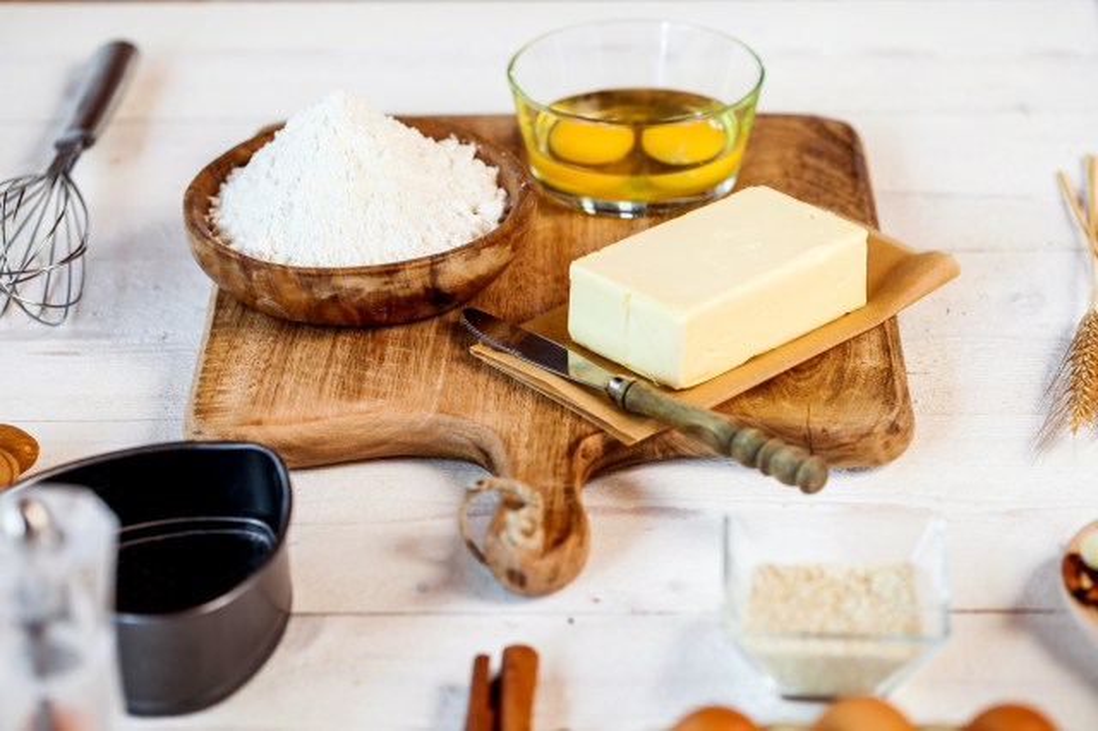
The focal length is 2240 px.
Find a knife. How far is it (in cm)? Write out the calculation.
Pixel: (654, 404)
Edges: (462, 314), (826, 479)
Size in the image = √((826 − 462)² + (479 − 314)²) = 400 px
Actual size ≈ 15.3 cm
Depth = focal length × actual size / size in the image = 2240 × 15.3 / 400 = 85.7 cm
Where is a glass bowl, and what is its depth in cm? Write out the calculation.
Pixel: (635, 114)
Edges: (518, 114), (754, 112)
Size in the image = √((754 − 518)² + (114 − 112)²) = 236 px
Actual size ≈ 11.3 cm
Depth = focal length × actual size / size in the image = 2240 × 11.3 / 236 = 107.3 cm
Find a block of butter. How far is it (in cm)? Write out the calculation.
Pixel: (716, 287)
Edges: (568, 325), (863, 246)
Size in the image = √((863 − 568)² + (325 − 246)²) = 305 px
Actual size ≈ 12.4 cm
Depth = focal length × actual size / size in the image = 2240 × 12.4 / 305 = 91.1 cm
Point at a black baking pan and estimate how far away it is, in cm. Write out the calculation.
Pixel: (194, 567)
Edges: (187, 443), (201, 707)
Size in the image = √((201 − 187)² + (707 − 443)²) = 264 px
Actual size ≈ 9.7 cm
Depth = focal length × actual size / size in the image = 2240 × 9.7 / 264 = 82.3 cm
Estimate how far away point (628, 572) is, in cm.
85.2
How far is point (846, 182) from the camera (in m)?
1.07
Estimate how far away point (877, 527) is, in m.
0.81
